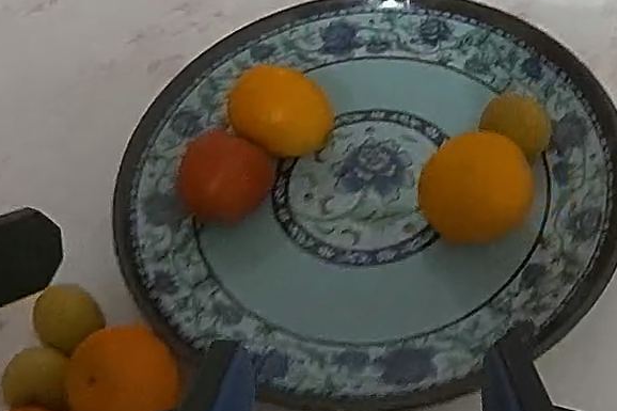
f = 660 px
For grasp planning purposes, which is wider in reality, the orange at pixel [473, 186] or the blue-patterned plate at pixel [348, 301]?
The blue-patterned plate
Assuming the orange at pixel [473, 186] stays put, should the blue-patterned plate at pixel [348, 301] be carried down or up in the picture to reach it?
Up
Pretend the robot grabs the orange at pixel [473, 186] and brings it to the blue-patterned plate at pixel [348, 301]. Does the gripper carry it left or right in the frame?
Left
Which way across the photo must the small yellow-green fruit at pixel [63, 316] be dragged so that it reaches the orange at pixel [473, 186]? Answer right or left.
Right
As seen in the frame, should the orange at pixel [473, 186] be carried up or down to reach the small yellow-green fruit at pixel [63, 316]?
Down
